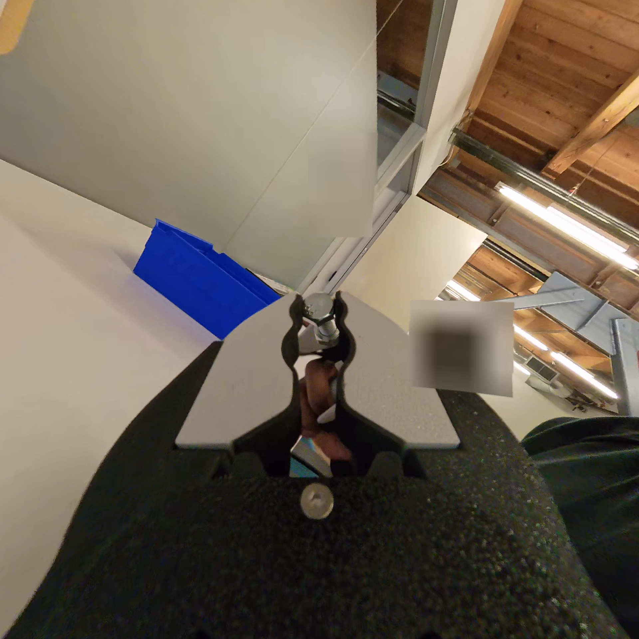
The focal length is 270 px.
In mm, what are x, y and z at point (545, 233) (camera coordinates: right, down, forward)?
(2590, -987, 3075)

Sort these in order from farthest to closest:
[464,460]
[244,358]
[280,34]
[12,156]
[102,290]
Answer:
[280,34], [12,156], [102,290], [244,358], [464,460]

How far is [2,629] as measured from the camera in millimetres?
102

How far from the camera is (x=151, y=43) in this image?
57.3cm

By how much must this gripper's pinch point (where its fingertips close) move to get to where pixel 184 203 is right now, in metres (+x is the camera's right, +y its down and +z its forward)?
(-0.446, -0.373, 0.741)

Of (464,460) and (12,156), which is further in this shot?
(12,156)

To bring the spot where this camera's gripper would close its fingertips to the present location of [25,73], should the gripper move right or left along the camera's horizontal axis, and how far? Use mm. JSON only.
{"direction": "left", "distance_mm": 514}

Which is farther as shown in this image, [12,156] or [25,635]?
[12,156]

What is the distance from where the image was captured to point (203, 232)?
1.034 meters

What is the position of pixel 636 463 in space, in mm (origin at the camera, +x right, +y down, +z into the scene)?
(268, 122, 227)

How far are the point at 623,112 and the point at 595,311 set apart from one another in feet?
6.568

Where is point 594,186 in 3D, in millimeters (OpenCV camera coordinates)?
(2799, -1351, 2725)

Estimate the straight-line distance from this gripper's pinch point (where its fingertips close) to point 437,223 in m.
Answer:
3.229

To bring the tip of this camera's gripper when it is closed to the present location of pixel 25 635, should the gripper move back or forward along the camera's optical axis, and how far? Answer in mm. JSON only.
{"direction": "back", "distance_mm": 105}

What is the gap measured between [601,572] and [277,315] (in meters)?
0.256

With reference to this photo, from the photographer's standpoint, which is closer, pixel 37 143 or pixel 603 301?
pixel 37 143

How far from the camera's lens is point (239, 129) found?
876 millimetres

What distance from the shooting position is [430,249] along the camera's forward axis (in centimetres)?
290.1

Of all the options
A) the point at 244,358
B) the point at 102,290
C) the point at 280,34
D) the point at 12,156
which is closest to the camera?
the point at 244,358

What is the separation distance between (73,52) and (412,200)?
306.3 centimetres

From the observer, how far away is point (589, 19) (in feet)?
5.980

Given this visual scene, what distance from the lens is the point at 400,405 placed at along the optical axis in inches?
2.90

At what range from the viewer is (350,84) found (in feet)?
3.793

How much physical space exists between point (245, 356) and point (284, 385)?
1.9 centimetres

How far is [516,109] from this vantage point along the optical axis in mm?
2642

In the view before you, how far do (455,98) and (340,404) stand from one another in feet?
9.659
